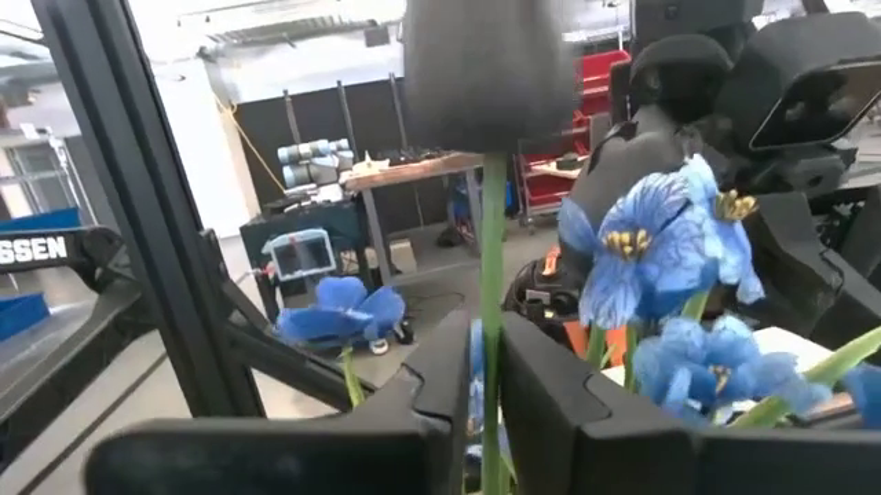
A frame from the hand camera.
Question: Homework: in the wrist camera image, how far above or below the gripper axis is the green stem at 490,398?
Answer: Move 0.8cm down.

